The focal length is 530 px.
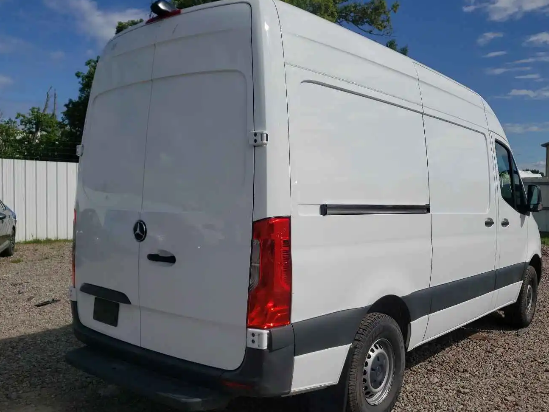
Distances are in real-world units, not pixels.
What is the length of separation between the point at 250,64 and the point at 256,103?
0.23m

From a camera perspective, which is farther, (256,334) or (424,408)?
(424,408)

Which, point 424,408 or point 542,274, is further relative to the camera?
point 542,274

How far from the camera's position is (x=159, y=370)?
3302 mm

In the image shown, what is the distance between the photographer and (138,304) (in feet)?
11.3

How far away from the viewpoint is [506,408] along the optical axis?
13.3 feet

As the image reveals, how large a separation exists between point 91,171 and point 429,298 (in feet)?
9.03

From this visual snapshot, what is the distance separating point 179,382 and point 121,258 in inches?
36.1

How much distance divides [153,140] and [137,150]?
0.17 m

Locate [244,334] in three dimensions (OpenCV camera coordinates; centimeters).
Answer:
(-17, 70, 290)

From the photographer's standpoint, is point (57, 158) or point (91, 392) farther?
point (57, 158)

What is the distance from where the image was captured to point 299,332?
2.98 m

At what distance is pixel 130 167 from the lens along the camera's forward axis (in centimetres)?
357

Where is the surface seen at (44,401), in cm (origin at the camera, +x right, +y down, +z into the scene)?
(-179, 152, 416)

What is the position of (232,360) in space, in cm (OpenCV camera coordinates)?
(-24, 86, 296)

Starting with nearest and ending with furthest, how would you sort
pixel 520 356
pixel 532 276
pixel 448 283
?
pixel 448 283, pixel 520 356, pixel 532 276

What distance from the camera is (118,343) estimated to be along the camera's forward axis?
3572 mm

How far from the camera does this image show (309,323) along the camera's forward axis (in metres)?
3.04

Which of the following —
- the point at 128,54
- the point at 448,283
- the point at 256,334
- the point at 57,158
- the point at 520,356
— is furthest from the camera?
the point at 57,158

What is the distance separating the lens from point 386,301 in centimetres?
372

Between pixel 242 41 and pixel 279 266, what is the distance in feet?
4.21

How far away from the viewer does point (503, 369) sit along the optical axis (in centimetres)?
495

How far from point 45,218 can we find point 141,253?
1360cm
